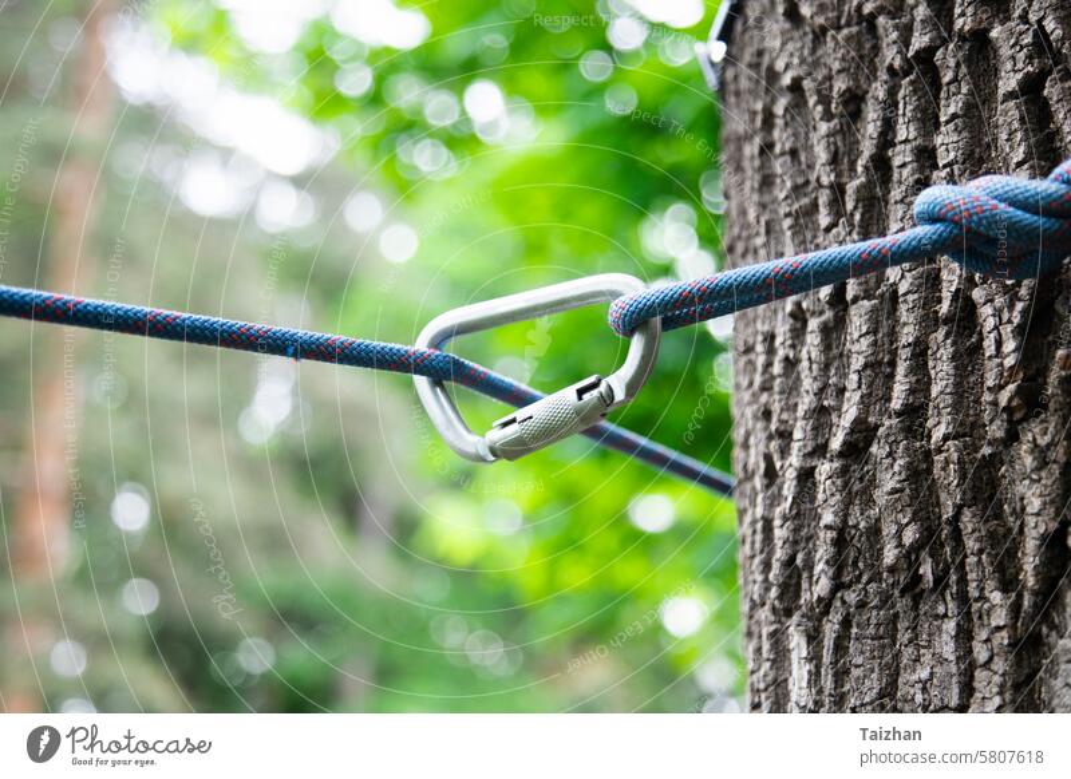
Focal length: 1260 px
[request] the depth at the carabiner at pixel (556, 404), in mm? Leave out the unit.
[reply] 525
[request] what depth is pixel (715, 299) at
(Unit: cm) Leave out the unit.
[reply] 51.1
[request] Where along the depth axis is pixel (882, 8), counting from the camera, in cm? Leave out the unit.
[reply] 58.6
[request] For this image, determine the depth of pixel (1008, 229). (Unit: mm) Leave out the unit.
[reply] 478
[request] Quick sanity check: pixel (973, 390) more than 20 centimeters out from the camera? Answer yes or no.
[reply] yes
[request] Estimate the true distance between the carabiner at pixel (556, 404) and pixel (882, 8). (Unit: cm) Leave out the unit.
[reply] 24.6
